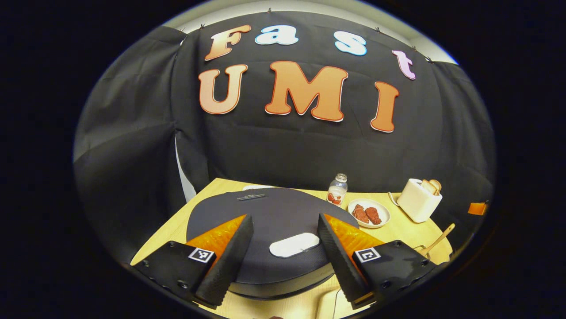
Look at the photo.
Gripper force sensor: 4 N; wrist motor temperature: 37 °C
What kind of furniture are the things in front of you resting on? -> They are on a light-coloured wooden table.
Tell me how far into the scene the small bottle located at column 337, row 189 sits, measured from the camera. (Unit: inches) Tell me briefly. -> It's about 17.3 in away.
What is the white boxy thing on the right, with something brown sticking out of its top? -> It looks like a toaster with bread in it.
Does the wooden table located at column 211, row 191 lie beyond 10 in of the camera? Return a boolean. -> true
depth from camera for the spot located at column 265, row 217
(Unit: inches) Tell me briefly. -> Close to 7.0 in.
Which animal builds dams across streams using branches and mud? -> The beaver
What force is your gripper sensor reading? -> My gripper force sensor reads 4 N.
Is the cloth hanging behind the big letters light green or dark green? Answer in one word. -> Black
